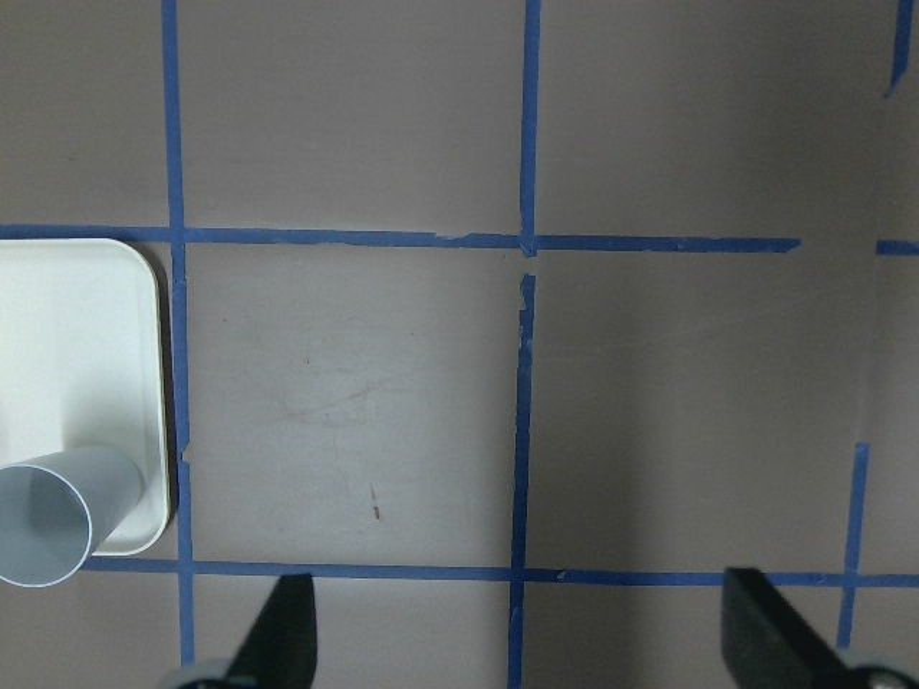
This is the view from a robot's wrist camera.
* **the cup depth (from camera):** 17.7 in
* **the cup left/right of gripper:** left
